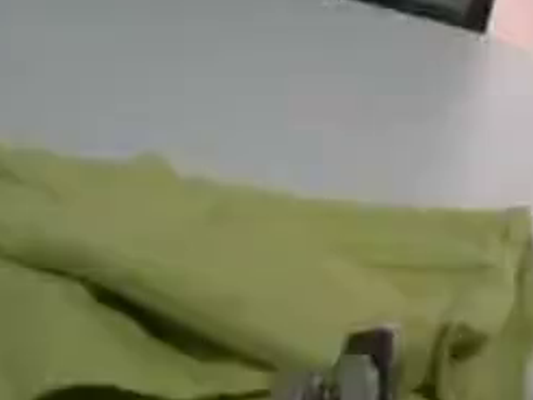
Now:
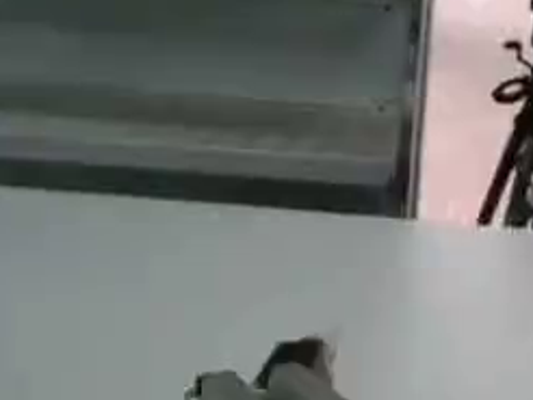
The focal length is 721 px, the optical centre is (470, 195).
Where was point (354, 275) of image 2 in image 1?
[449, 82]
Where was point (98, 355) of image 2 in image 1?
[196, 110]
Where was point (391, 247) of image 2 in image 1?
[485, 62]
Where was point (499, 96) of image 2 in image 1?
out of view
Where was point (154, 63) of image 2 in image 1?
out of view
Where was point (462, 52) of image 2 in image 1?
out of view
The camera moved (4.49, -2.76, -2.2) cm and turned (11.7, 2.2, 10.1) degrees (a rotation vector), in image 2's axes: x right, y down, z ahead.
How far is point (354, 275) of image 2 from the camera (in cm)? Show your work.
In image 1: (449, 82)
Lens distortion: small
With the camera's turn undone = (449, 82) rotated by (-11.7, -2.2, -10.1) degrees = (415, 237)
Shift in x = 415 - 354 = 61 px
Pixels from centre = 415 - 470 = -55 px
Depth = (focal length × move right - pixels from centre × move ahead) / shift = (721 × 4.49 - (-55) × (-2.2)) / 61 = (3237.29 - 121) / 61 = 3116.29 / 61 = 51.1 cm
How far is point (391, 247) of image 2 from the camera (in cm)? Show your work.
In image 1: (485, 62)
Lens distortion: small
With the camera's turn undone = (485, 62) rotated by (-11.7, -2.2, -10.1) degrees = (447, 212)
Shift in x = 447 - 391 = 56 px
Pixels from centre = 447 - 470 = -23 px
Depth = (focal length × move right - pixels from centre × move ahead) / shift = (721 × 4.49 - (-23) × (-2.2)) / 56 = (3237.29 - 50.6) / 56 = 3186.69 / 56 = 56.9 cm
